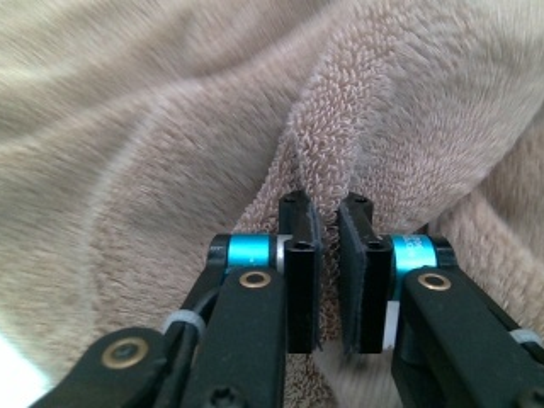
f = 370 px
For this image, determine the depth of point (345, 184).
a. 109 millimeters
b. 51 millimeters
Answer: a.
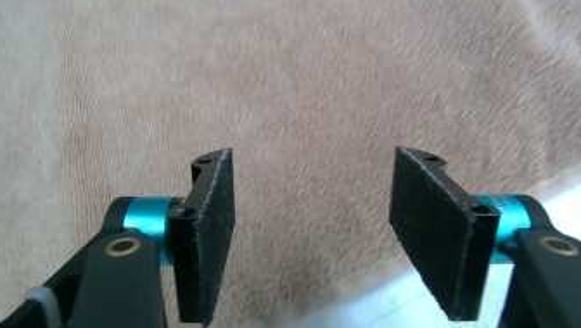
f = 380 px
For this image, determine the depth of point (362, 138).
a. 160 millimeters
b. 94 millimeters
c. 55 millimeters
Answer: a.
